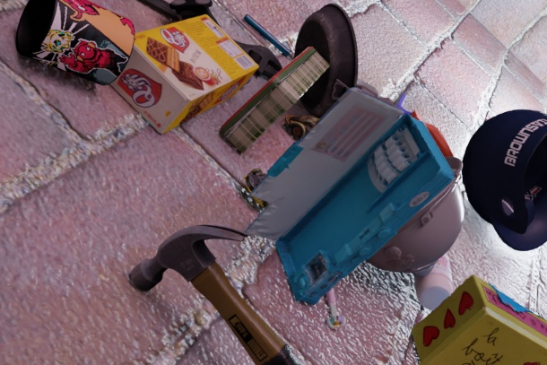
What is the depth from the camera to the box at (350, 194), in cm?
87.3
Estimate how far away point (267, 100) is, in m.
1.100
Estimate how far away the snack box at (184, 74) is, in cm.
105.3
